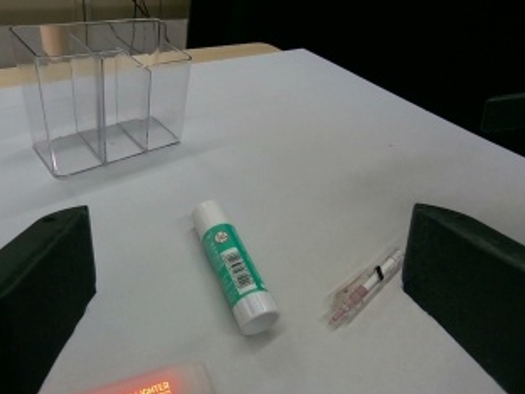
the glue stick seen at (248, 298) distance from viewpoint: 21.1 centimetres
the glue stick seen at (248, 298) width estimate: 2.2 centimetres
